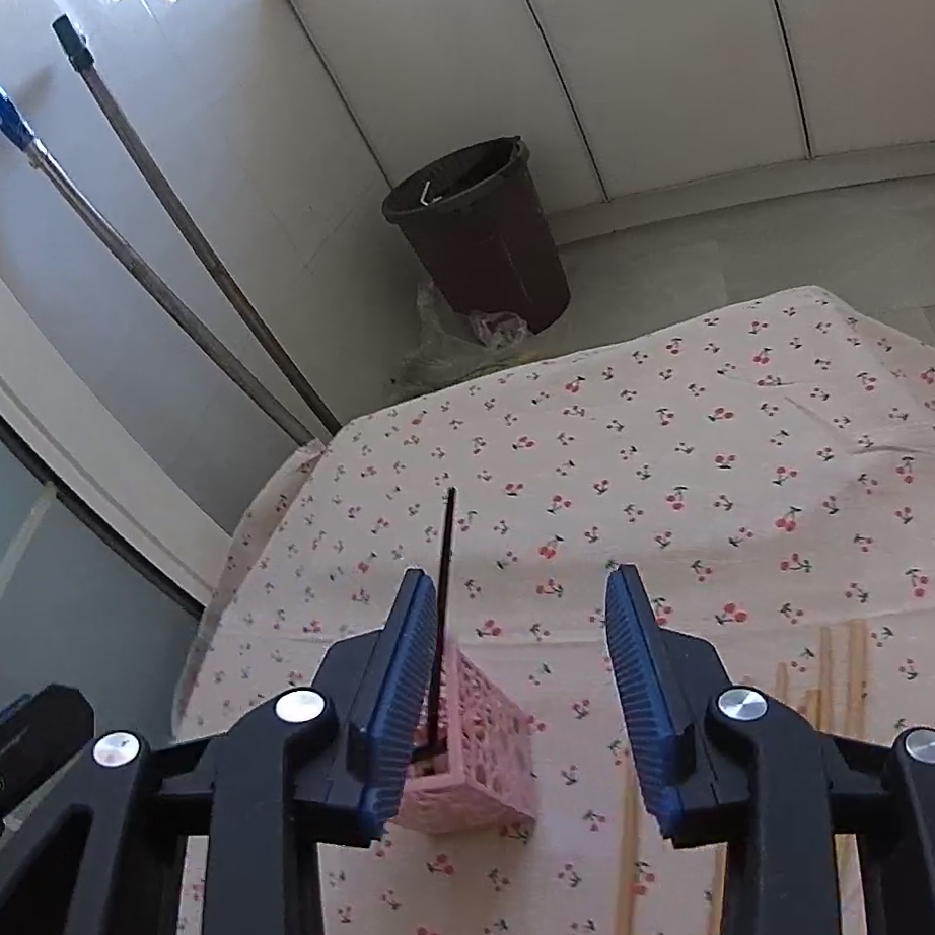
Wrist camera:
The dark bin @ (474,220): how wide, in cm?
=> 21.3cm.
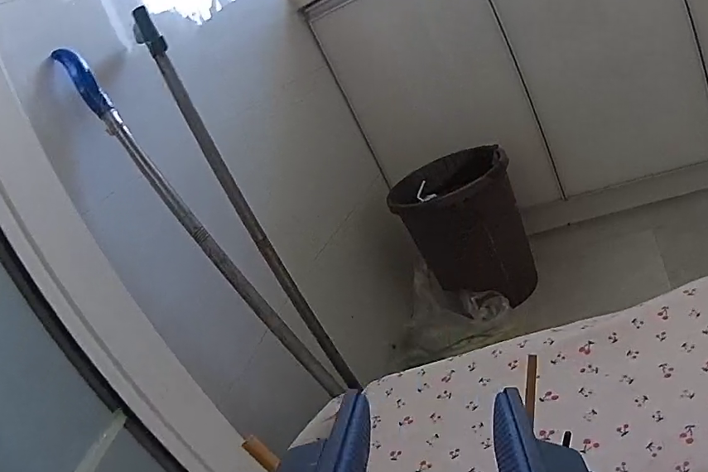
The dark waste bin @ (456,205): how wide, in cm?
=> 21.5cm.
